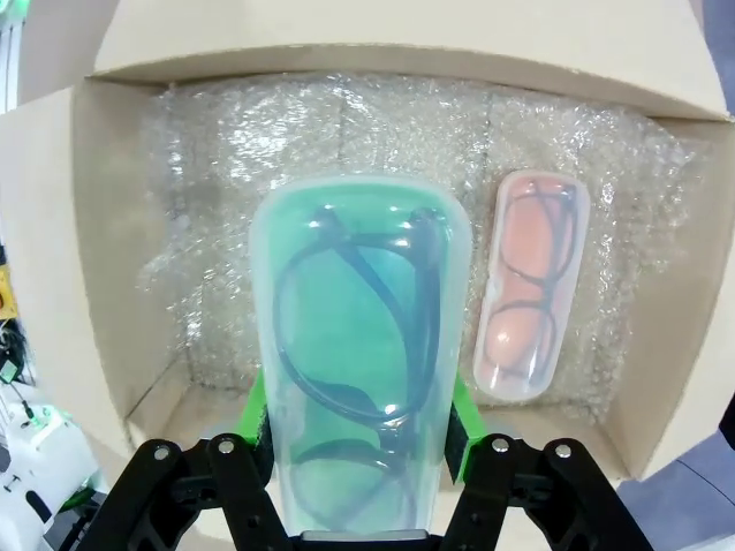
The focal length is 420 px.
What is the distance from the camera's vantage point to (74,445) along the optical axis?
0.54 meters

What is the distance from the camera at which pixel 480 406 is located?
318mm

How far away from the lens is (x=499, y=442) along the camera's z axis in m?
0.10

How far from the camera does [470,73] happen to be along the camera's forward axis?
8.29 inches

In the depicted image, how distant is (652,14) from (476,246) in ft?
0.64

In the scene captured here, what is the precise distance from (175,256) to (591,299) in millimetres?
308

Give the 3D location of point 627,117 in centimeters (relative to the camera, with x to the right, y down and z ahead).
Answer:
(17.4, -10.7, 22.6)

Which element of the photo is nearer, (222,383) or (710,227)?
(710,227)

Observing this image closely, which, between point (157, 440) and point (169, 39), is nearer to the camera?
point (157, 440)

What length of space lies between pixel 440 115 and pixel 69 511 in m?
0.83

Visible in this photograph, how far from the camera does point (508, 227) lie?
25.9cm

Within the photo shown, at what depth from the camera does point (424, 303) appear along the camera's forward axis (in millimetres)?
108

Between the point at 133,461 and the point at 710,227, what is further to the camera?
the point at 710,227

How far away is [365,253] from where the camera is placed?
0.10m

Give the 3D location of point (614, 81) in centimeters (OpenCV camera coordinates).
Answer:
(12.1, -9.6, 16.2)

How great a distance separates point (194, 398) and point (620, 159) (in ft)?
1.22

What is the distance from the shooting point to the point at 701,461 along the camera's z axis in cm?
132.6
